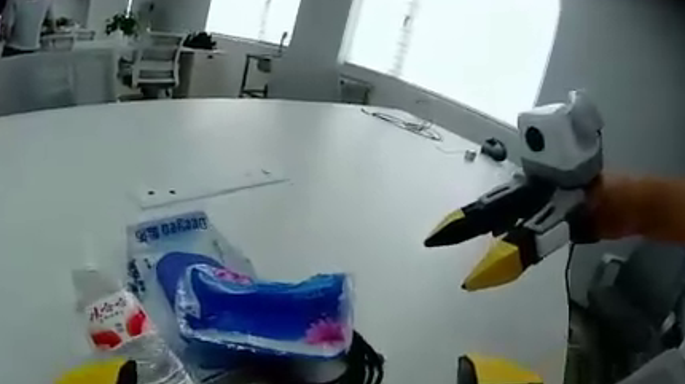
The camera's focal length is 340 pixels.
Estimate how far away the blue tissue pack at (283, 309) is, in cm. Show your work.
True size ≈ 13.9 cm
Edge pixels: (172, 309), (351, 309)
Apparent size = 351 - 172 = 179 px
Distance from the camera = focal length · true size / apparent size = 340 · 13.9 / 179 = 26.4 cm
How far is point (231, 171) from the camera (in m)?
0.60
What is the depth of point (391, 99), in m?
2.58
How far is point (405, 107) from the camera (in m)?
2.51
